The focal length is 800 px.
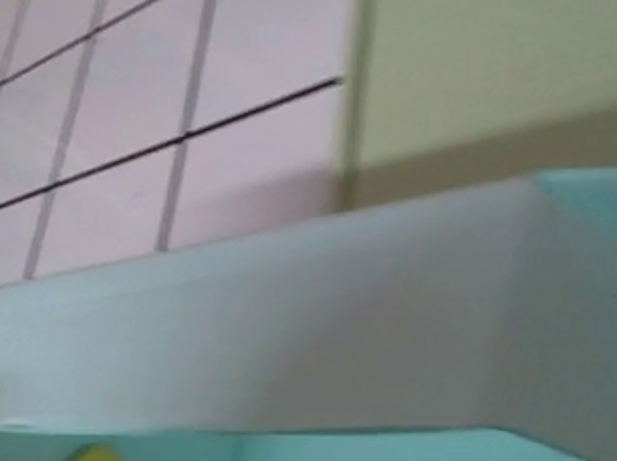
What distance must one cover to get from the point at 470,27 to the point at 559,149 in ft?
0.163

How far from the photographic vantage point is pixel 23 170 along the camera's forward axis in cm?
43.9

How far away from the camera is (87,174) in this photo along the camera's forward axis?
0.395 metres

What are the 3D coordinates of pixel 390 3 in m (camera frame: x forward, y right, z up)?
(0.238, 0.024, 0.067)

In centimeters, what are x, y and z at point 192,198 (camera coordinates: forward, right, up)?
(33.0, -4.8, 1.3)

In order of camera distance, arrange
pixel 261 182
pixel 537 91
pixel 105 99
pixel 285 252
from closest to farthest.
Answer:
pixel 285 252 → pixel 537 91 → pixel 261 182 → pixel 105 99

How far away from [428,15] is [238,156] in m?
0.118

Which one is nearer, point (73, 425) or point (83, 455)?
point (73, 425)

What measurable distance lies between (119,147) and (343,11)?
132mm

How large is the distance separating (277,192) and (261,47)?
0.255 feet

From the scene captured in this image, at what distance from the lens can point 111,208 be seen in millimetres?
365

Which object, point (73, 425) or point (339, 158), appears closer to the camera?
point (73, 425)

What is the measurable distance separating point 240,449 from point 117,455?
2.05 inches

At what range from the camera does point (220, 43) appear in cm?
36.4

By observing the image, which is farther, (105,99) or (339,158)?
(105,99)

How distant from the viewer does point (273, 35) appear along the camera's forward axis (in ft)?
1.115

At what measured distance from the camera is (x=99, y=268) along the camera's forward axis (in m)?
0.165

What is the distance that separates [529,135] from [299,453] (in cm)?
11.8

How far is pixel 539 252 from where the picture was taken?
0.102 m

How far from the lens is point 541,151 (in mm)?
184

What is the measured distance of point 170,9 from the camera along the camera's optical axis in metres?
0.407

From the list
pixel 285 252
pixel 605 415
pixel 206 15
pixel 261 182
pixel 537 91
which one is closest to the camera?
pixel 605 415

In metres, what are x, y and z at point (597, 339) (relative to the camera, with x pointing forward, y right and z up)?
(0.101, 0.037, -0.014)
